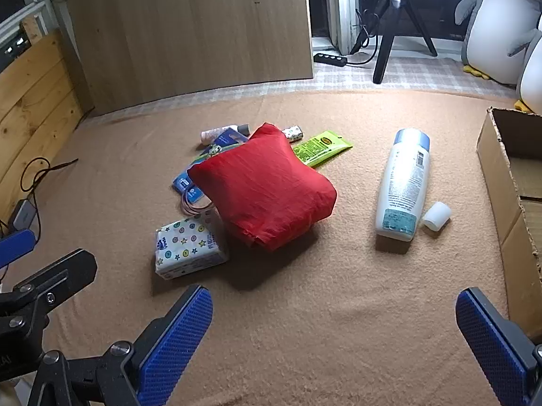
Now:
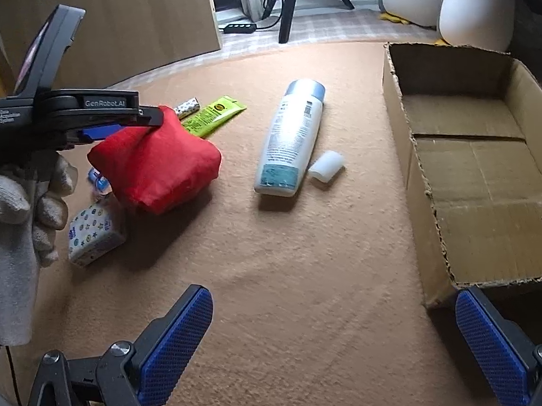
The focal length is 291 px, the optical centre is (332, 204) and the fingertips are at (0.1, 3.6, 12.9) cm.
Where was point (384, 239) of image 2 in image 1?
[483, 286]
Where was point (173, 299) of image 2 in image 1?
[285, 325]
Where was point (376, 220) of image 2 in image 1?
[476, 268]
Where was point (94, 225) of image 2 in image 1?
[194, 241]
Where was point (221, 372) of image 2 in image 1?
[333, 397]
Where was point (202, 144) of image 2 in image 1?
[318, 178]
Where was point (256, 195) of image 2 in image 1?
[372, 235]
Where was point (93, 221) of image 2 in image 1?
[191, 236]
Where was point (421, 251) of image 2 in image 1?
[516, 298]
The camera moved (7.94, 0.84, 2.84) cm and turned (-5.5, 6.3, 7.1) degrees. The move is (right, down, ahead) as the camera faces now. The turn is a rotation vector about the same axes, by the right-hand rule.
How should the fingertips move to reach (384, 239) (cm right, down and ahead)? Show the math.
Match in image 1: (483, 286)
Lens distortion: too large to triangulate
Estimated depth ≈ 23.1 cm
Right of the camera = (x − centre x) × depth / focal length = (384 − 332) × 23.1 / 291 = 4.1 cm
Down from the camera = (y − centre y) × depth / focal length = (239 − 204) × 23.1 / 291 = 2.8 cm
From the fingertips = (right, down, depth) − fingertips = (4.1, 2.8, 23.1) − (0.1, 3.6, 12.9) = (4.0, -0.8, 10.2) cm
Between the fingers? no
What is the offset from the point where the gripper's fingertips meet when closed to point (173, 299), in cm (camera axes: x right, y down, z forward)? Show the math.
Match in image 1: (285, 325)
Lens distortion: too large to triangulate
Estimated depth ≈ 21.0 cm
Right of the camera ≈ -13.4 cm
Down from the camera ≈ 8.1 cm
From the fingertips = (right, down, depth) − fingertips = (-13.4, 8.1, 21.0) − (0.1, 3.6, 12.9) = (-13.5, 4.5, 8.1) cm
Between the fingers? no
